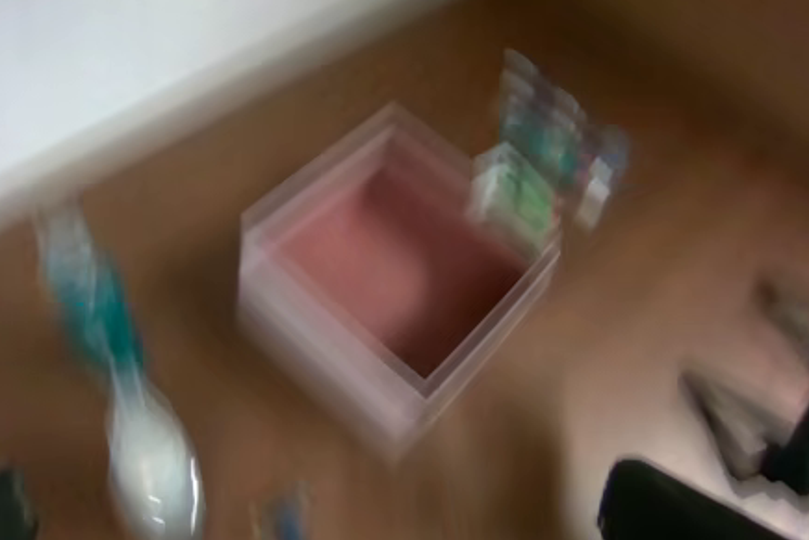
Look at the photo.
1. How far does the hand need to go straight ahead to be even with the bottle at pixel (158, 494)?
18.5 centimeters
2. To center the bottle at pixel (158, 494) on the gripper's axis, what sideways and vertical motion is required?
left: 9.4 centimeters; down: 18.9 centimeters
